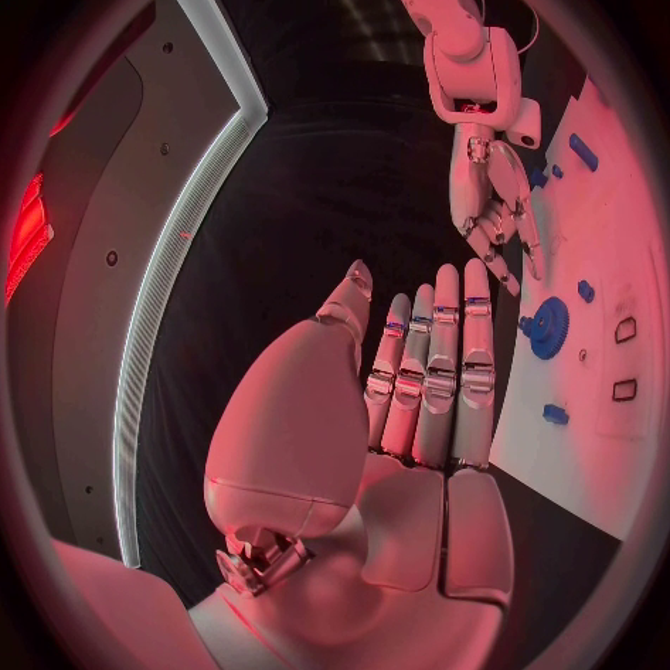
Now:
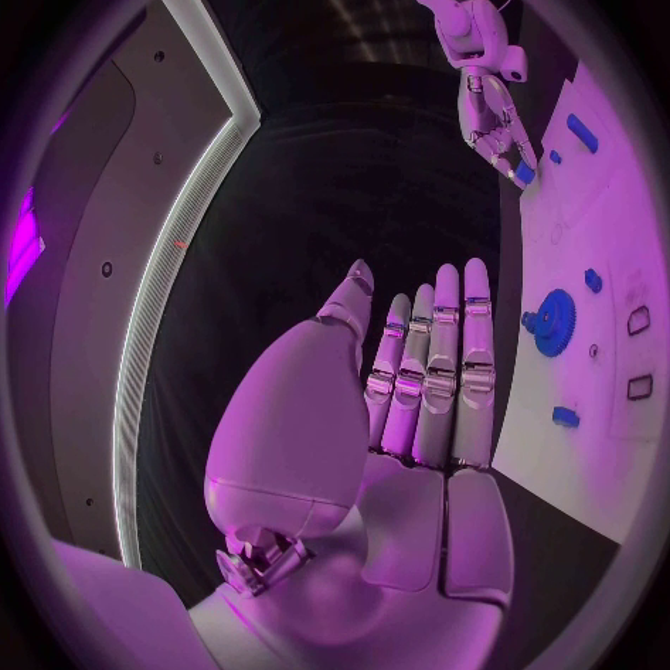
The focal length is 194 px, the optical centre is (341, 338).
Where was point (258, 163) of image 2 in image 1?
[264, 158]
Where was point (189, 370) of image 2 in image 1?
[191, 361]
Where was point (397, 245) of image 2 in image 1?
[400, 246]
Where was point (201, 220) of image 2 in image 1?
[206, 212]
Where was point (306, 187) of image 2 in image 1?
[312, 184]
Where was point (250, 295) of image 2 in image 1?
[254, 288]
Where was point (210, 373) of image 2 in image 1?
[213, 364]
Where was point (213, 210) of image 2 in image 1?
[218, 203]
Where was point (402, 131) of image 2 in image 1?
[408, 132]
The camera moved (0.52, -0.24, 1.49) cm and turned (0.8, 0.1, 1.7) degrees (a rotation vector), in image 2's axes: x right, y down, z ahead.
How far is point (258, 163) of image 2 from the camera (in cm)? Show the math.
Same point in image 1: (264, 158)
Lens distortion: too large to triangulate
Depth by eye ≈ 90.0 cm
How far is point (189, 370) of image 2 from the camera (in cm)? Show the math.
Same point in image 1: (191, 361)
Lens distortion: too large to triangulate
Depth by eye ≈ 71.2 cm
